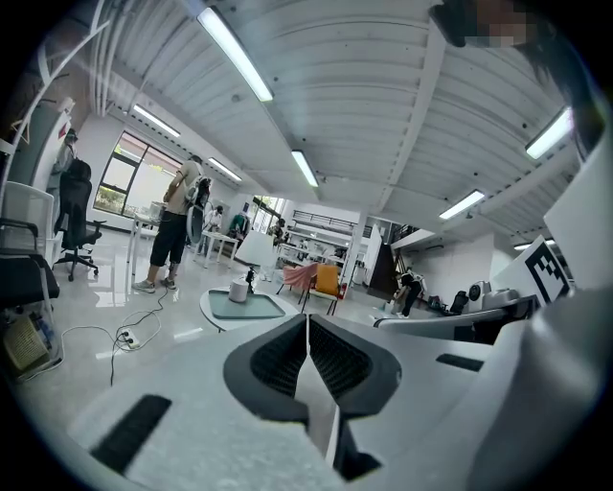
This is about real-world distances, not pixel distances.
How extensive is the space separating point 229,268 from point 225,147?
9.931 ft

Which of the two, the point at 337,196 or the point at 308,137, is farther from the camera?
the point at 337,196

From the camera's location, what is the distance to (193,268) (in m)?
2.491

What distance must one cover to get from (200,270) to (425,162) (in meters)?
4.572

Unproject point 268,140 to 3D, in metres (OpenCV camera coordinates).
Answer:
(-0.740, -2.065, 2.473)

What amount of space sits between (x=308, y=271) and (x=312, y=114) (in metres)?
2.520

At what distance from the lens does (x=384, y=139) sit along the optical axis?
5.627 feet

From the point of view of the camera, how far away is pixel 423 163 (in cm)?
180.0

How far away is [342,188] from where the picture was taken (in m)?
3.662

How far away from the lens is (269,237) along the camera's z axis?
78.4 centimetres

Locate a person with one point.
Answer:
(177, 225)

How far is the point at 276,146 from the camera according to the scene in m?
2.617

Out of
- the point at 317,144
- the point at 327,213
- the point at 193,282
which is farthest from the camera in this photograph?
the point at 327,213

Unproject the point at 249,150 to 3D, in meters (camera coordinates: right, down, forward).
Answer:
(-1.324, -2.213, 2.926)

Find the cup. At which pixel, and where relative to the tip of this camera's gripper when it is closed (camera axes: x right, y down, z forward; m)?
(238, 291), offset (-0.321, 0.164, 0.504)

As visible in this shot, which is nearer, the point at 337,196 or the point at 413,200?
the point at 413,200

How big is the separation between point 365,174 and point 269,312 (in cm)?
312.0

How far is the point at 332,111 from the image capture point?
154.2cm

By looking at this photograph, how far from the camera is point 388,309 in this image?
3476mm
